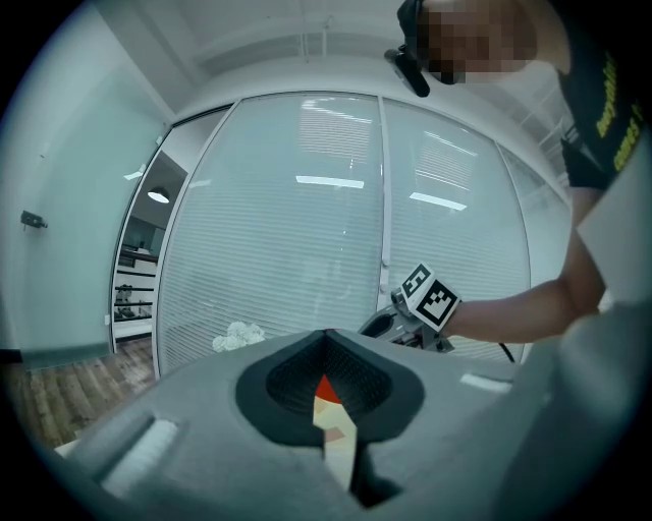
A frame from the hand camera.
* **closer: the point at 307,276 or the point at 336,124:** the point at 307,276
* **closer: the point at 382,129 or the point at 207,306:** the point at 207,306
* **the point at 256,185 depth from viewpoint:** 649 mm
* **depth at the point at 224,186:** 655 mm
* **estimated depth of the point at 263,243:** 603 mm
